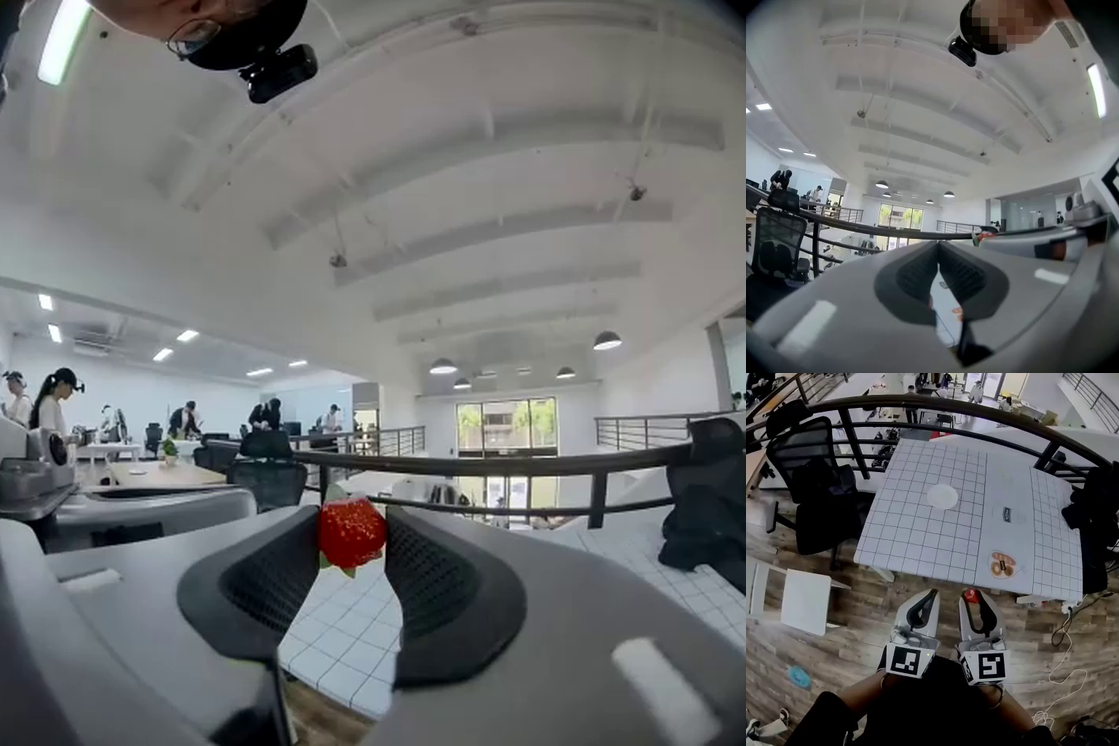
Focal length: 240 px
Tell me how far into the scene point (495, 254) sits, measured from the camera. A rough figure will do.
About 3.4 metres from the camera.
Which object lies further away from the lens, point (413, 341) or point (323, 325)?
Point (413, 341) is the more distant one.
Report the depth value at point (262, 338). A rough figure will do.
2.8 metres, roughly.
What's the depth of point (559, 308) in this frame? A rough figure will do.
It's 4.5 metres away.
